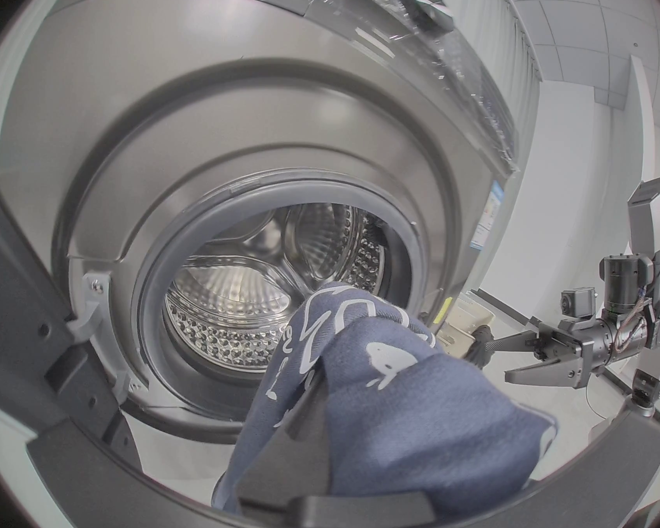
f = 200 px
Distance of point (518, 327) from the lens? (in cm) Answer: 153.2
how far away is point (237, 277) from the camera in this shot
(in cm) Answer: 45.3
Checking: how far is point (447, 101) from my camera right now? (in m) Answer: 0.135
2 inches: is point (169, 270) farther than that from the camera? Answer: yep
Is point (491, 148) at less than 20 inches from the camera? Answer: yep
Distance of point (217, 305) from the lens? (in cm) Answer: 44.1
